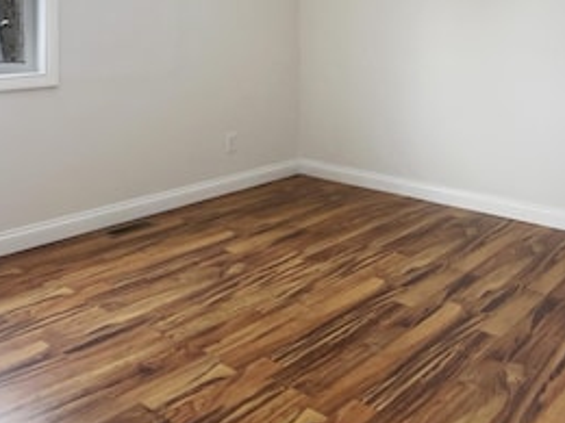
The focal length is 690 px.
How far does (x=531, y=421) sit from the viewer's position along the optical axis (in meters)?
2.13

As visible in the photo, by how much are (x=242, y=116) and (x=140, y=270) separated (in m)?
1.76

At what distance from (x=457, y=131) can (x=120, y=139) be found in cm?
212

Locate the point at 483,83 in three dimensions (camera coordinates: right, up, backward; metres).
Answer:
(1.30, 0.83, -4.25)

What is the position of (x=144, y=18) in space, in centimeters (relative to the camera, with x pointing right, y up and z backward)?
(-81, 118, -434)

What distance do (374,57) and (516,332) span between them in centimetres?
269

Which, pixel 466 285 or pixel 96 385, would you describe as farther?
pixel 466 285

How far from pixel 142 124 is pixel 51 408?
2352mm

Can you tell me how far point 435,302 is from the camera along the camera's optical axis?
308cm

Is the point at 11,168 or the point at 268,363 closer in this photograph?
the point at 268,363

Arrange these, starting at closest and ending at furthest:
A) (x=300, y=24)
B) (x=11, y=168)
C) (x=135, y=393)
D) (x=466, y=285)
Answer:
(x=135, y=393) → (x=466, y=285) → (x=11, y=168) → (x=300, y=24)

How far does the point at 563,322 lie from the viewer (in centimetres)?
280

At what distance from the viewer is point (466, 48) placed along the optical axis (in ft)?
14.1

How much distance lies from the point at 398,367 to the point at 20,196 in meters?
2.41

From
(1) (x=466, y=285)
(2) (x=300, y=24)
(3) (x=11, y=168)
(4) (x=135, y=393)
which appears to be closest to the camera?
(4) (x=135, y=393)

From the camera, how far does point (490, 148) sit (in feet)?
14.1

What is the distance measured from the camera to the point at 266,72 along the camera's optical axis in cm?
514

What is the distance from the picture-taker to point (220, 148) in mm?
4958

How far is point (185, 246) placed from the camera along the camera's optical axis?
3.98 metres

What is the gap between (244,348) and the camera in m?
2.75

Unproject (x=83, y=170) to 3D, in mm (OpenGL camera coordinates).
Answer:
(-1108, 251, -4247)

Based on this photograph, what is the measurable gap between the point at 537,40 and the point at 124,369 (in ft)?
9.57

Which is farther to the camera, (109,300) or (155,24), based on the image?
(155,24)
